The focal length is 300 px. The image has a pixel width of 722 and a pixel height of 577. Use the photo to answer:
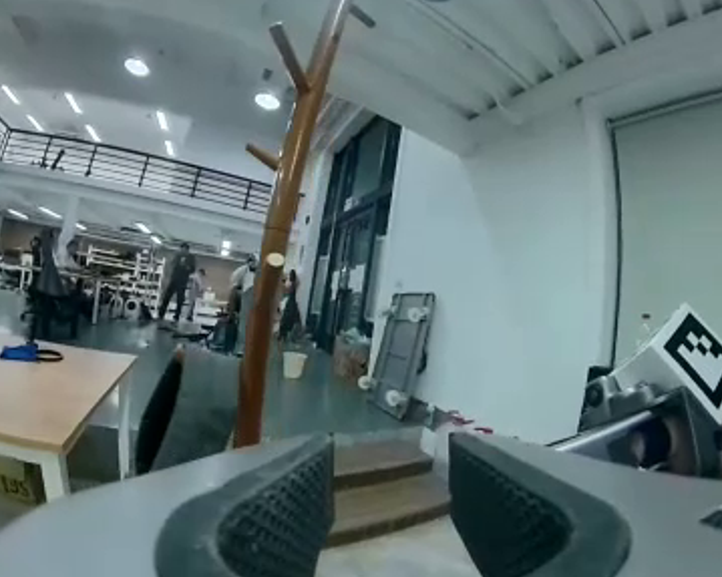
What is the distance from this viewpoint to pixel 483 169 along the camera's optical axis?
2.300m

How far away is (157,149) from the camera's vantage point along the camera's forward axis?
19.674ft

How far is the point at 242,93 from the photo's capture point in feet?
18.696

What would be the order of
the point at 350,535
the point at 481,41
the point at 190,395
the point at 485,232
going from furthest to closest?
1. the point at 485,232
2. the point at 481,41
3. the point at 350,535
4. the point at 190,395

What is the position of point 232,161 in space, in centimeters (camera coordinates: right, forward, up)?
(-306.5, 666.6, 296.7)

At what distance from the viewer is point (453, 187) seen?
2600mm

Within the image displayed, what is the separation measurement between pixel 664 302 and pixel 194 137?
8.299m

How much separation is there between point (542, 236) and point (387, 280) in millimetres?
1837

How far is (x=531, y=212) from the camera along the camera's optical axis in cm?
184.1

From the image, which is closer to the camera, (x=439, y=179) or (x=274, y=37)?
(x=274, y=37)

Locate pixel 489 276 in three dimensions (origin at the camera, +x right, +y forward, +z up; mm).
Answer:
(939, 2096, 89)

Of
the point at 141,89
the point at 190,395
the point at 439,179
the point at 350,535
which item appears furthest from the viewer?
the point at 141,89

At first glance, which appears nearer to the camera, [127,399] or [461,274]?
[127,399]

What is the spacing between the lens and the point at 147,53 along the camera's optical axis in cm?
435.5

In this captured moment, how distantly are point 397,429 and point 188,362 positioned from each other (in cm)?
221.5

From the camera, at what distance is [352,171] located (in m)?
5.732

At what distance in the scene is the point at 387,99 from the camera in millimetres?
1978

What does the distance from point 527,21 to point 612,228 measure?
1.332 meters

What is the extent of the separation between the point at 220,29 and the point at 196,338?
421.6cm

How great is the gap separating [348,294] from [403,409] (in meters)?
2.716

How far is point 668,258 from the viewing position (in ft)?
3.861

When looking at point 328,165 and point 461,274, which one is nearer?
point 461,274

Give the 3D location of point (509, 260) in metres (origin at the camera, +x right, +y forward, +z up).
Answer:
(1.034, 1.958, 0.199)
